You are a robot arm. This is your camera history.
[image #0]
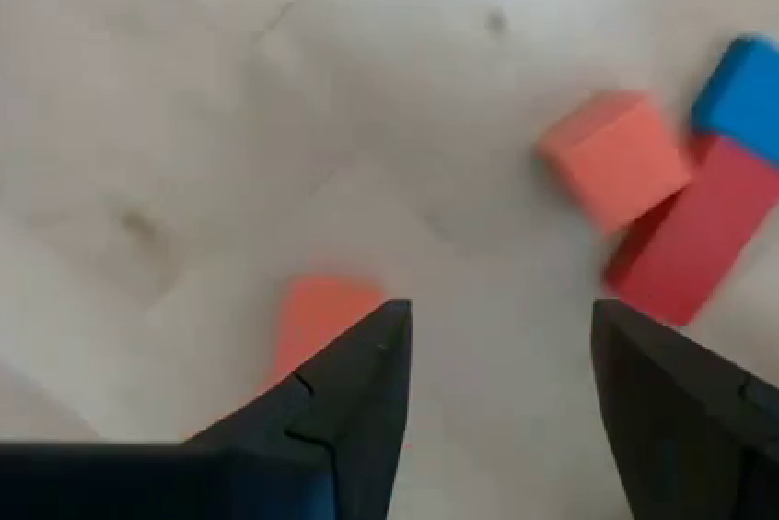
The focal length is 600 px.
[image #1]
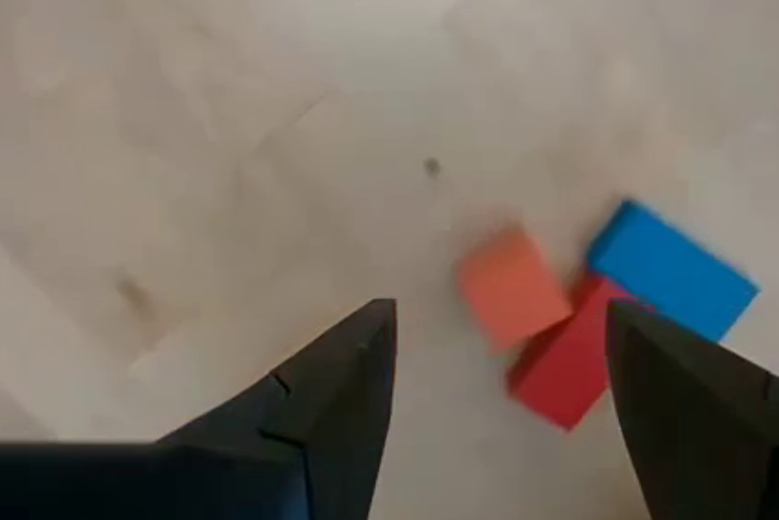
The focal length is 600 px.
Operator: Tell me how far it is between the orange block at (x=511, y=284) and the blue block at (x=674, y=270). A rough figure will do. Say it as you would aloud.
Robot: six centimetres
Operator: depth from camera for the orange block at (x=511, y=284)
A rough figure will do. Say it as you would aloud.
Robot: twenty-one centimetres
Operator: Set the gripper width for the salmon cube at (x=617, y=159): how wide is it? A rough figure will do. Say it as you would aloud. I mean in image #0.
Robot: three centimetres
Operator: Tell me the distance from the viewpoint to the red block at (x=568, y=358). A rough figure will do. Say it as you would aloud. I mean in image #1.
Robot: twenty-three centimetres
